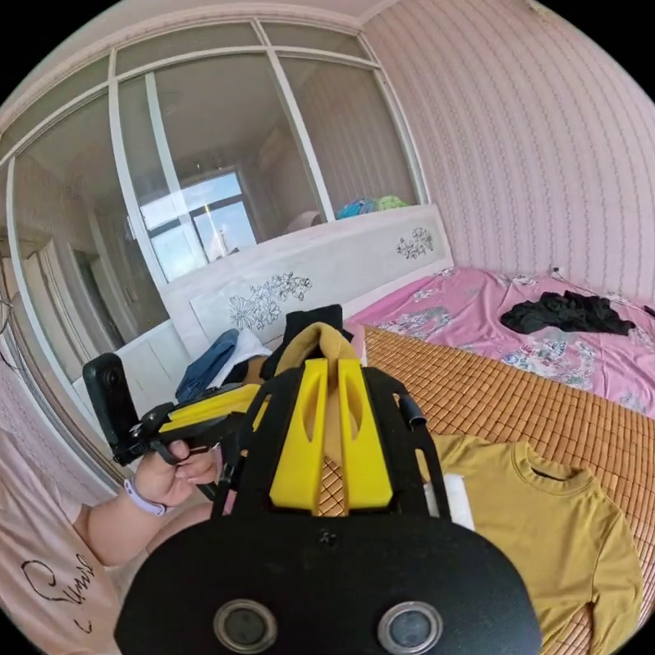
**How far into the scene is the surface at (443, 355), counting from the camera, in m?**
Approximately 0.802 meters.

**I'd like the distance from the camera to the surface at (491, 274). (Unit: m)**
Approximately 1.394 meters.

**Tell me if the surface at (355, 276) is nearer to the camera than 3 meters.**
Yes.

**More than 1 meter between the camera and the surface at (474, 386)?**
No.

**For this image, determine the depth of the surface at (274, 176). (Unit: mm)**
Approximately 1205 millimeters.

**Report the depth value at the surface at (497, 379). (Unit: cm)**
Approximately 59.9 centimeters.

